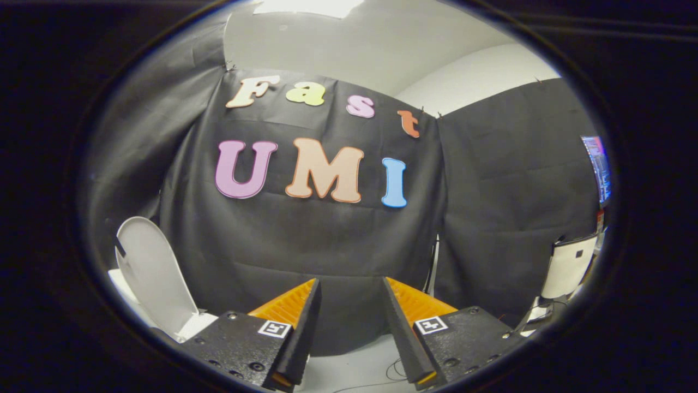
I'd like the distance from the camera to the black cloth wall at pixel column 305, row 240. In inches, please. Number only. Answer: 30.4
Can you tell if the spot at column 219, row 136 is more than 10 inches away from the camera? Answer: Yes.
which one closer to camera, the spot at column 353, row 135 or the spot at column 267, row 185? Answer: spot at column 267, row 185
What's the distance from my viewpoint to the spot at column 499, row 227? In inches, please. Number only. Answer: 26.3
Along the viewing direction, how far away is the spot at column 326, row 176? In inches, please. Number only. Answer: 33.6
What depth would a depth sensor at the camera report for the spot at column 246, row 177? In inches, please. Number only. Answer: 29.3
